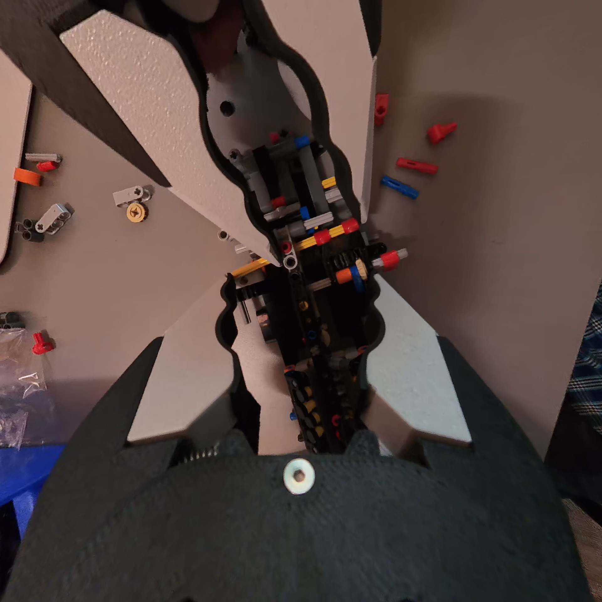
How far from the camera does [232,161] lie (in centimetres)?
15.7

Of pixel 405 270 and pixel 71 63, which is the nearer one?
pixel 71 63

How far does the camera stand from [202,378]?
7.3 centimetres

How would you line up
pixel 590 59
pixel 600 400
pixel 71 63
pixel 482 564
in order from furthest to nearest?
pixel 600 400 → pixel 590 59 → pixel 71 63 → pixel 482 564

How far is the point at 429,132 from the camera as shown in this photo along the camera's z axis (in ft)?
0.484

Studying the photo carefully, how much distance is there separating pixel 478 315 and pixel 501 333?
0.018 meters

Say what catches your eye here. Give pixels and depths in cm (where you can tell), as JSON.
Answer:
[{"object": "red short connector", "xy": [381, 109]}, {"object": "red pin", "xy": [417, 166], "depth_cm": 14.9}, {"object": "blue plaid cloth", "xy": [589, 374], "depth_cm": 21.2}, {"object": "pale beige desk", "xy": [146, 293], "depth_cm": 17.8}, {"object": "grey bent liftarm", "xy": [53, 217], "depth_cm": 17.1}, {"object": "red angled connector", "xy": [441, 132], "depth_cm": 14.5}]

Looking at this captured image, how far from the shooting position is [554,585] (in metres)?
0.040

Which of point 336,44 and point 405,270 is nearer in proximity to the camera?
point 336,44

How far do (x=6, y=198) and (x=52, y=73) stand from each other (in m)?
0.180

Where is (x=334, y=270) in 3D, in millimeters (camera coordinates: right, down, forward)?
(19, -17, 141)

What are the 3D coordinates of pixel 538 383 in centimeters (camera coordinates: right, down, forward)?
(14.9, 5.2, 15.8)

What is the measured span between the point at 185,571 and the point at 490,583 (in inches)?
1.80

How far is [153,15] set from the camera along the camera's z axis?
0.236ft

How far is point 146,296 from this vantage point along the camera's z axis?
178mm

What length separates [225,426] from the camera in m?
0.071

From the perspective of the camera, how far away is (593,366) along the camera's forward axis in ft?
0.692
